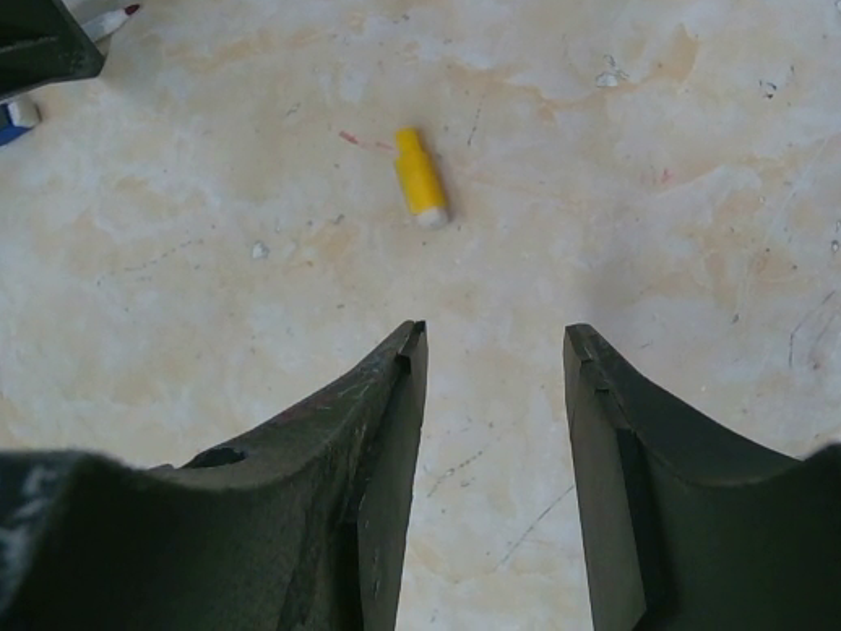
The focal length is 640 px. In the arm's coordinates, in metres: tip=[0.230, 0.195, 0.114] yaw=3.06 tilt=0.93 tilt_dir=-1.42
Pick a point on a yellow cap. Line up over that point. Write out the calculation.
Yellow cap: at (421, 185)
Spot straight below the gripper: (578, 305)
Offset right in the image ≈ -0.060 m
Offset up in the image ≈ 0.047 m
Image right, in the arm's axes = (cos(yaw), sin(yaw)) = (cos(3.06), sin(3.06)) = (-0.997, 0.082)
Image up, in the arm's axes = (-sin(yaw), cos(yaw)) = (-0.082, -0.997)
Move = offset right · image right + offset up · image up = -0.060 · (-0.997, 0.082) + 0.047 · (-0.082, -0.997) = (0.056, -0.052) m
New position = tip + move = (0.230, 0.195) + (0.056, -0.052) = (0.286, 0.143) m
Length of the move = √(0.056² + (-0.052)²) = 0.076 m
Lined up before moving (within 0.02 m)? 0.076 ≥ 0.02, so no
